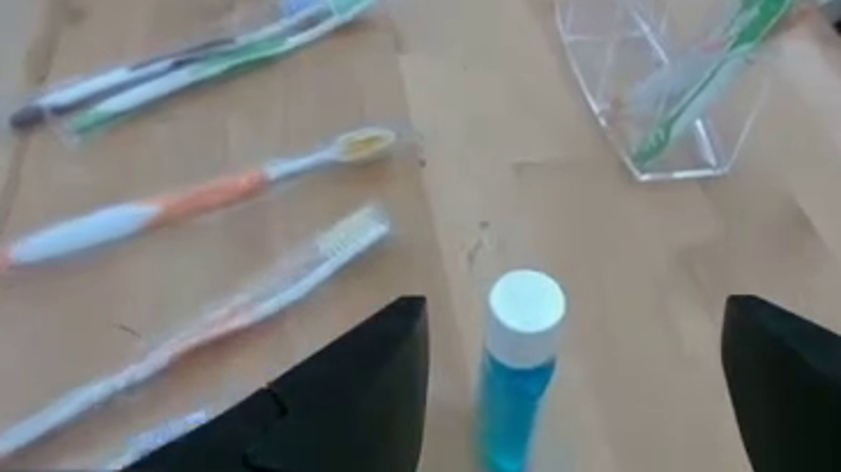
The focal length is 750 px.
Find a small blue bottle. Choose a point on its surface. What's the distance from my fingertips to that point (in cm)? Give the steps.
Where the fingertips would meet: at (575, 324), depth ~ 10.9 cm
Small blue bottle: at (528, 300), depth ~ 21.6 cm
Forward = object depth - fingertip depth = 21.6 - 10.9 = 10.7 cm
Right of the fingertips ~ -0.3 cm
Down from the fingertips ~ 1.1 cm
Distance = sqrt(forward**2 + right**2 + down**2) = sqrt(10.7**2 + (-0.3)**2 + 1.1**2) = 10.8 cm
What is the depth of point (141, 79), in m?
0.39
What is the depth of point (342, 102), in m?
0.40
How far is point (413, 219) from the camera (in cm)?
35.1
